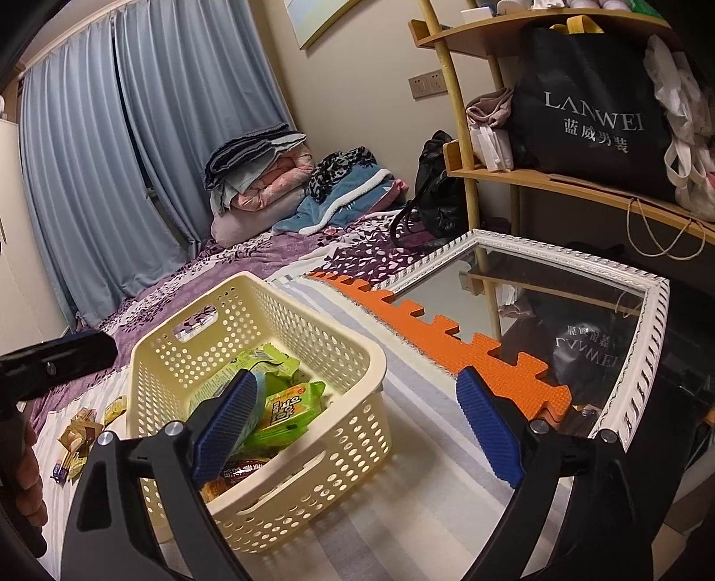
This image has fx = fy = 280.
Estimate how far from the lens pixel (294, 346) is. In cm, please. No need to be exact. I'd estimate 30 cm.
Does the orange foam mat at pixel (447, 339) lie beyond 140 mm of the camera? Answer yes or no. yes
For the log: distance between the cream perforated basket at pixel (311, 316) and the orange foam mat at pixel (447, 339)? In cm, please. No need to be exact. Looks like 16 cm.
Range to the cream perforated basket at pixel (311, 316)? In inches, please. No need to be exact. Approximately 8 in.
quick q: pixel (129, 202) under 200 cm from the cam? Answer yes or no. yes
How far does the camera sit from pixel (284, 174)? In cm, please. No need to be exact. The depth is 127 cm.
